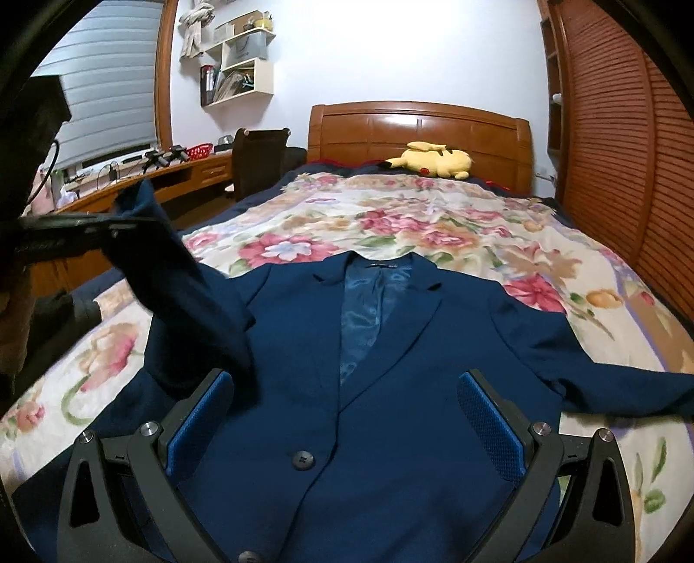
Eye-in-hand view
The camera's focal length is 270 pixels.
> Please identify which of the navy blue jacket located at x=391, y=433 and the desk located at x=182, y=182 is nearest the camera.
The navy blue jacket.
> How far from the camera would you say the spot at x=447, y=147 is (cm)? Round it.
126 centimeters.
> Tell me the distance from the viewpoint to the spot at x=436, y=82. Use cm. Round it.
121 centimeters.
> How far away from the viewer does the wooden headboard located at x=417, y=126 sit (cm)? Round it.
134 centimeters.
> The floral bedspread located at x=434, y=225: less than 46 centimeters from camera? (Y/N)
N.
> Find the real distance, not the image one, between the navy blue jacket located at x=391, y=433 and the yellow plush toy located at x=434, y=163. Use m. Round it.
1.38 meters.
